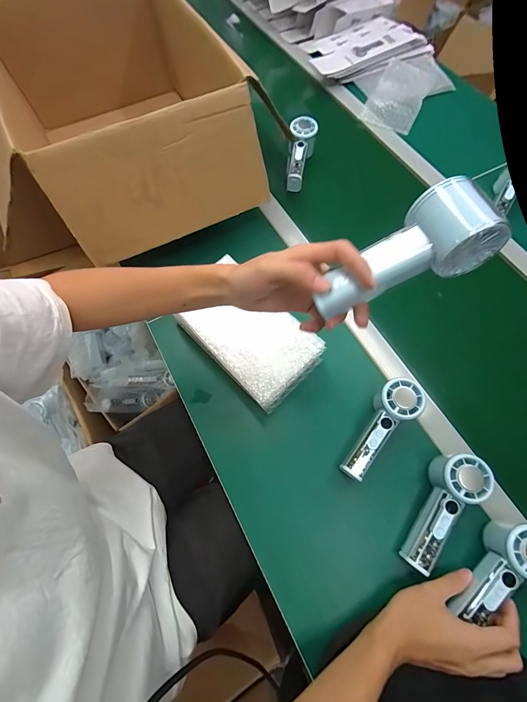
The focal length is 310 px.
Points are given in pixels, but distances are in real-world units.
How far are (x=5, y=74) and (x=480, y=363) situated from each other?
119.3 cm

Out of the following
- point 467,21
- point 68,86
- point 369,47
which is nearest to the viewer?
point 68,86

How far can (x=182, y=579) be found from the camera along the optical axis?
0.461 metres

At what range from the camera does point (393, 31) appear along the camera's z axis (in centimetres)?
78.9

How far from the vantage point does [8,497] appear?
0.220m

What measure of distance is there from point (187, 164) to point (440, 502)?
1.904ft

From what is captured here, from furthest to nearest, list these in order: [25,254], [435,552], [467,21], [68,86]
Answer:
[467,21], [68,86], [25,254], [435,552]

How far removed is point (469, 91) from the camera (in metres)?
0.778

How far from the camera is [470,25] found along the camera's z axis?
60.86 inches

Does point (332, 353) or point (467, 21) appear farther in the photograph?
point (467, 21)

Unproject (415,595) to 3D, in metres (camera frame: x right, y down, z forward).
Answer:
(0.175, 0.282, 0.359)

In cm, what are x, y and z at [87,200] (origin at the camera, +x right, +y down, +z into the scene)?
(-24.8, -21.3, 44.1)

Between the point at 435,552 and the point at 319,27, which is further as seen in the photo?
the point at 319,27

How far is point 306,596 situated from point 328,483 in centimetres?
13.6

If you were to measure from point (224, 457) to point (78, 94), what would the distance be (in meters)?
0.858

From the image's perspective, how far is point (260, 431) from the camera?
474 millimetres

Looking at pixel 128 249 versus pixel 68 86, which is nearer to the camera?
pixel 128 249

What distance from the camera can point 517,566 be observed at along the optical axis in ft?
1.155

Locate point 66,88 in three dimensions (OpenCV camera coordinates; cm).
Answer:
(-43.3, -57.6, 68.4)

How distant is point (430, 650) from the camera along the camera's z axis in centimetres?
32.4

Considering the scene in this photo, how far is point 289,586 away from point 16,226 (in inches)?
24.47

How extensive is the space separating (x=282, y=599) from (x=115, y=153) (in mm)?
613

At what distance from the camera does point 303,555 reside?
41.3 cm
